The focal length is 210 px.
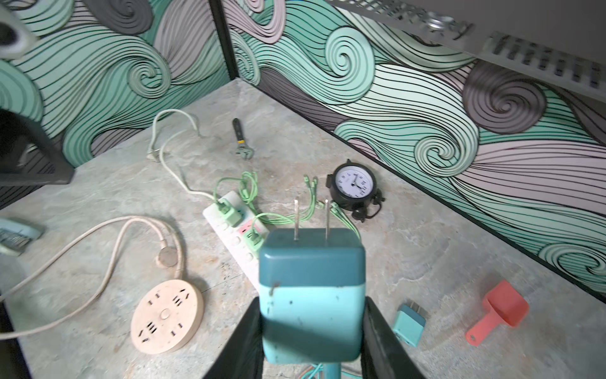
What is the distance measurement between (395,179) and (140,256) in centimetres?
58.7

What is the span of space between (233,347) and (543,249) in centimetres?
65.6

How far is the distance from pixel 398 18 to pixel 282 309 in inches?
11.78

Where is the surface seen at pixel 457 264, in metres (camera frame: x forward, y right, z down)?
(0.436, 0.298, 0.150)

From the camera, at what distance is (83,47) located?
18.90 inches

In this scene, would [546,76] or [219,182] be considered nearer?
[546,76]

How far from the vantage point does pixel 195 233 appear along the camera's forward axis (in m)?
0.45

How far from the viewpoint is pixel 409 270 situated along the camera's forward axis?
42.7cm

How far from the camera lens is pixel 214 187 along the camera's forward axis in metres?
0.52

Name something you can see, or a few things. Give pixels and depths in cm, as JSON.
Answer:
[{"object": "two-tone teal plug", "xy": [311, 288], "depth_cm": 7.7}, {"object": "red scoop", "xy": [502, 308], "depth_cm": 36.7}]

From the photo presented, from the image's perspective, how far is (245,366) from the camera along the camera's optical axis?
6.6cm

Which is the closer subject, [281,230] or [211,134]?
[281,230]

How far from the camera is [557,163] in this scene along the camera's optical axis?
0.36m

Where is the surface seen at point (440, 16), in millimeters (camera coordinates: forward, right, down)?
(230, 138, -171)

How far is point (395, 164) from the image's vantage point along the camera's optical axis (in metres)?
0.58

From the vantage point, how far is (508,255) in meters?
0.45

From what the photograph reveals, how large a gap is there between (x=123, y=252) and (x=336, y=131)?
22.66 inches
